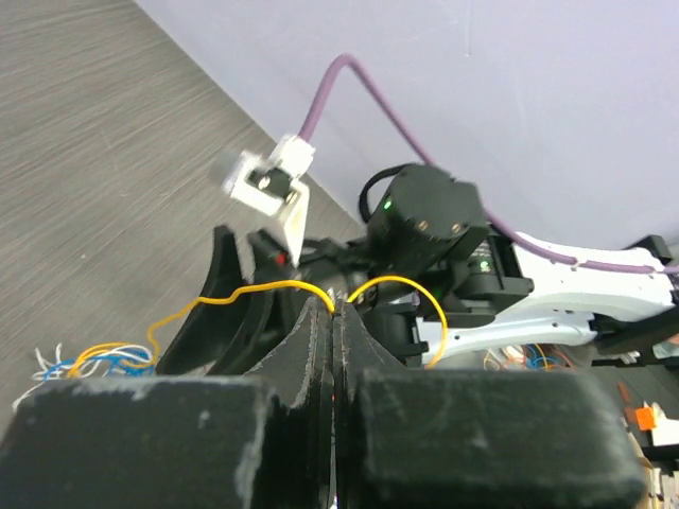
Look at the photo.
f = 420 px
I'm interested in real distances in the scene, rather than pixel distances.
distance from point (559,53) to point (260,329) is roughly 21 inches
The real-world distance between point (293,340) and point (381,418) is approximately 3 inches.
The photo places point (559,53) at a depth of 21 inches.
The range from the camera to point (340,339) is 4 inches.
